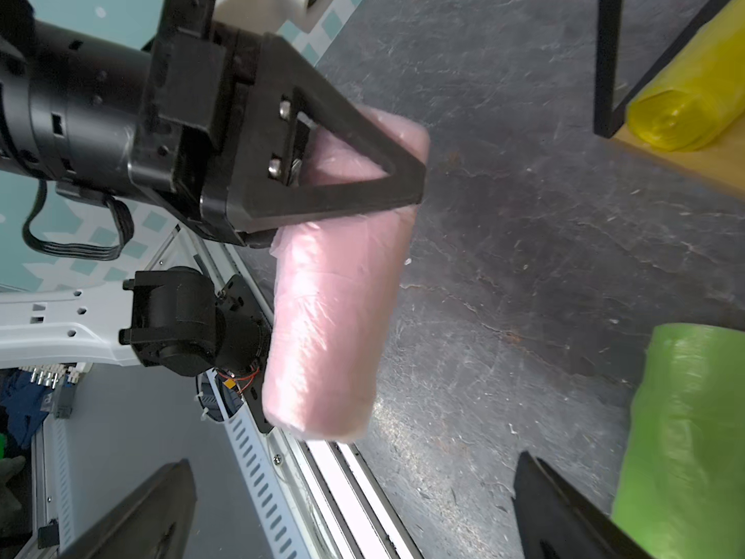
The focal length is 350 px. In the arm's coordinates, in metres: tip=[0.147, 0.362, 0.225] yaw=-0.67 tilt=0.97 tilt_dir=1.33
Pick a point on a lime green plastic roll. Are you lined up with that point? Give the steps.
Lime green plastic roll: pixel (696, 449)
Where the gripper would land if lowered vertically: (494, 462)
Error right in the image: about 0.110 m
Error up in the image: about 0.012 m
Image right, in the arm's axes = (cos(yaw), sin(yaw)) = (cos(-0.67), sin(-0.67)) = (0.784, -0.621)
Image up, in the arm's axes = (-sin(yaw), cos(yaw)) = (0.621, 0.784)
Move = error right * image right + error up * image up = 0.110 * (0.784, -0.621) + 0.012 * (0.621, 0.784) = (0.094, -0.059) m
Goal = tip + move = (0.147, 0.362) + (0.094, -0.059) = (0.241, 0.303) m
Distance to move = sqrt(0.094^2 + (-0.059)^2) = 0.111 m
Lined up (within 0.02 m)? 0.111 >= 0.02, so no
